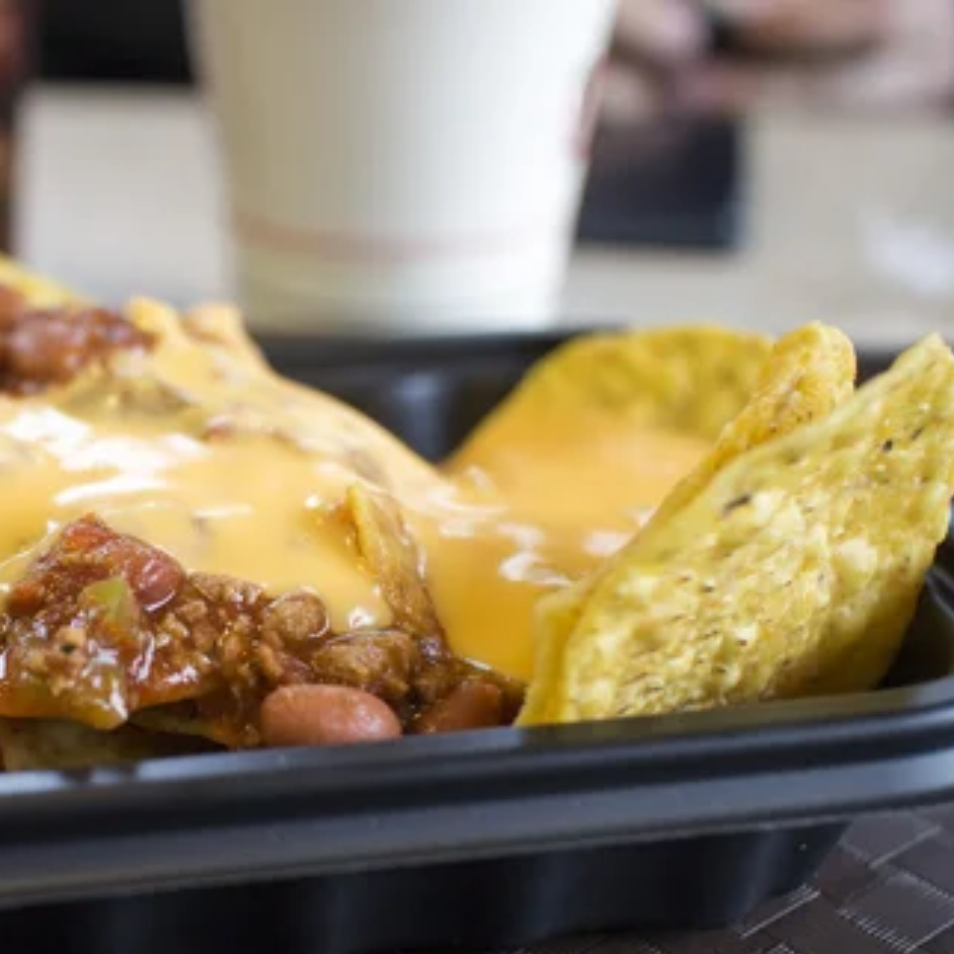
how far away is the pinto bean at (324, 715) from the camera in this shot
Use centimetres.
It's roughly 21.8 centimetres from the lens.
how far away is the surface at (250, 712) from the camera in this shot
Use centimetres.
It's roughly 22.7 centimetres from the lens.
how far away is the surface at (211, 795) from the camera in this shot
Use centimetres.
It's roughly 20.2 centimetres from the lens.
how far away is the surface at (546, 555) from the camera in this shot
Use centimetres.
It's roughly 24.8 centimetres from the lens.
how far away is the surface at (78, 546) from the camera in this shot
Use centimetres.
It's roughly 22.9 centimetres from the lens.
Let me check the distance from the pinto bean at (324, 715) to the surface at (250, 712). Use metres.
Around 0.011 metres.
